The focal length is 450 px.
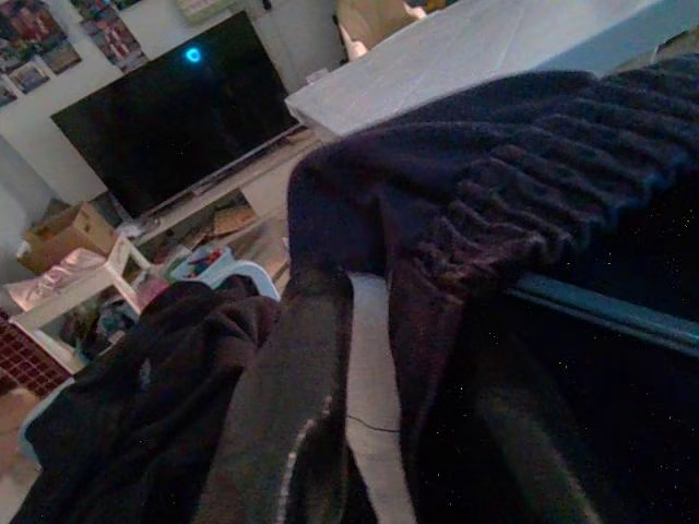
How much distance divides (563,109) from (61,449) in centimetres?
47.4

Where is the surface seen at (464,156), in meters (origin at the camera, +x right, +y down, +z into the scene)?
(0.021, -0.019, 0.084)

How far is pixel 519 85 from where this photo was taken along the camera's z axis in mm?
102

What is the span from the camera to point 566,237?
0.06 meters

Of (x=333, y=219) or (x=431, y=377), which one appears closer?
(x=431, y=377)

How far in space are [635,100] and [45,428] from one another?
0.51 meters

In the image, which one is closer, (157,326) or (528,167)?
(528,167)

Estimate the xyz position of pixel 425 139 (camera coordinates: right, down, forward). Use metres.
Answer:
(0.014, -0.023, 0.086)

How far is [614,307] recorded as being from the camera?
0.207 feet

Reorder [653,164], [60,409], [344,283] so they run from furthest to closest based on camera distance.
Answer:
[60,409] > [344,283] > [653,164]

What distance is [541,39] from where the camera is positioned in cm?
50.4

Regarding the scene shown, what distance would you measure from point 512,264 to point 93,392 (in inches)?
19.08

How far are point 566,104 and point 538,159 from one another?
0.02m

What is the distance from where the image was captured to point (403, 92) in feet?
1.91

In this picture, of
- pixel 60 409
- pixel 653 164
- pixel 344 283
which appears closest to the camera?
pixel 653 164

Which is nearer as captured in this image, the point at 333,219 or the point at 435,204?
the point at 435,204

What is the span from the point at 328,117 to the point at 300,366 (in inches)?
24.79

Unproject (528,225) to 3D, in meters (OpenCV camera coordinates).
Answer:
(0.026, -0.005, 0.065)

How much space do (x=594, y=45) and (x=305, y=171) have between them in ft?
1.53

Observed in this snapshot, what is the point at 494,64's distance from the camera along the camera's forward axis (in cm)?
49.9

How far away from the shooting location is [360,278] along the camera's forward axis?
10.1cm

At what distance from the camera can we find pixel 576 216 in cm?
6.4

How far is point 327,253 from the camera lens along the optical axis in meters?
0.10
